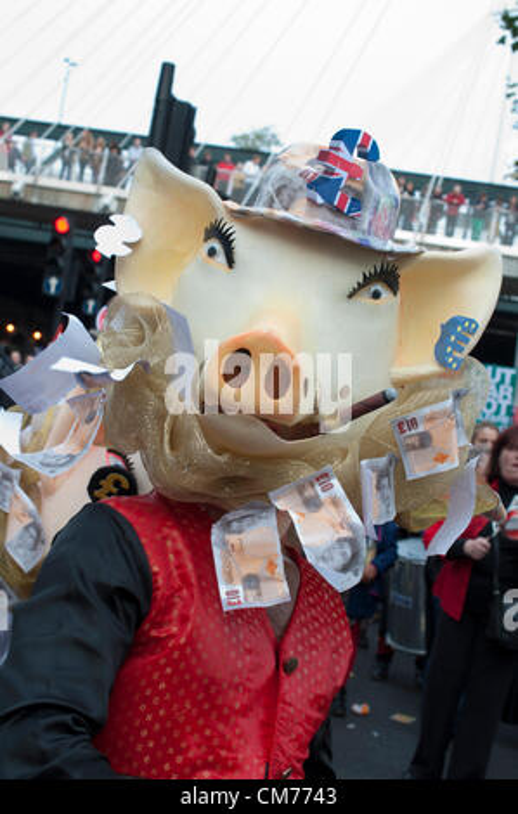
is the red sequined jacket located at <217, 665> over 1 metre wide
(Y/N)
N
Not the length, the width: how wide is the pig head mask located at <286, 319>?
0.61 metres
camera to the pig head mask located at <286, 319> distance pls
2.11 metres
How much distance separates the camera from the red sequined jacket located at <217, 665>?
2.02 metres
